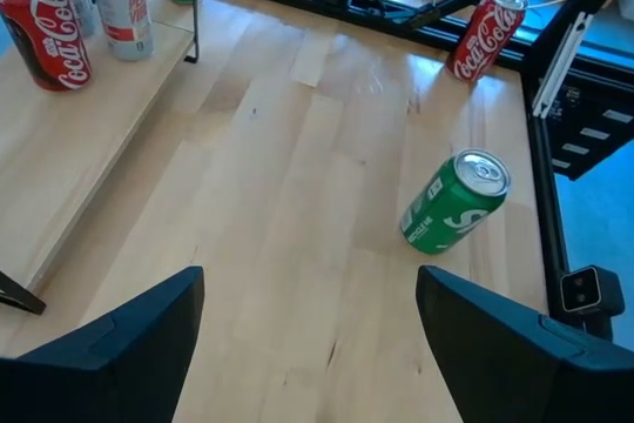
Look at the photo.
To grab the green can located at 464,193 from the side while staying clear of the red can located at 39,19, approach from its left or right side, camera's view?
right
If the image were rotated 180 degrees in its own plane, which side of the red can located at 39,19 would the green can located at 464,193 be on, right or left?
left
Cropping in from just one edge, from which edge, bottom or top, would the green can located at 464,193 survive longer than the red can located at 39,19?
top
